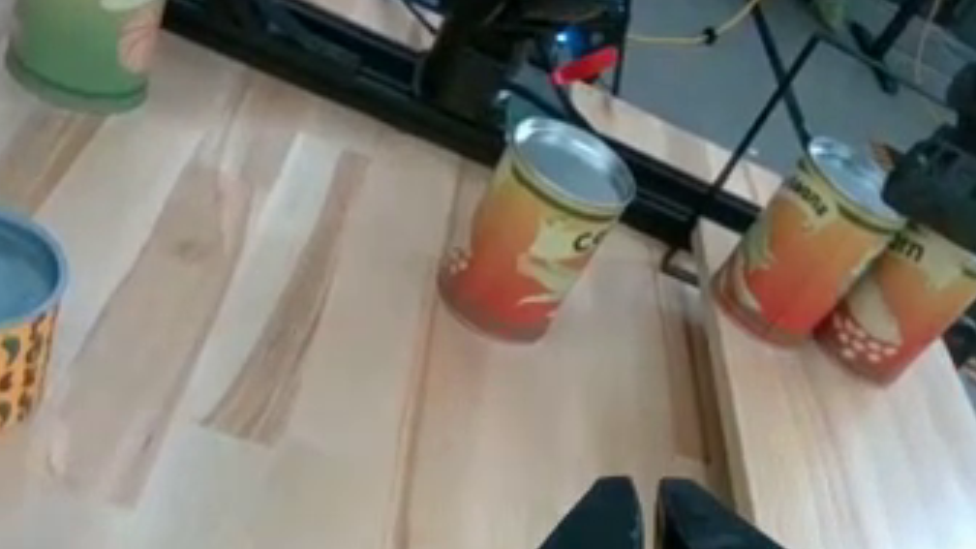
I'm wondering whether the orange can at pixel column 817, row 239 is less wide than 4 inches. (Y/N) Y.
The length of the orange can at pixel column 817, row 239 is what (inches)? 4.4 inches.
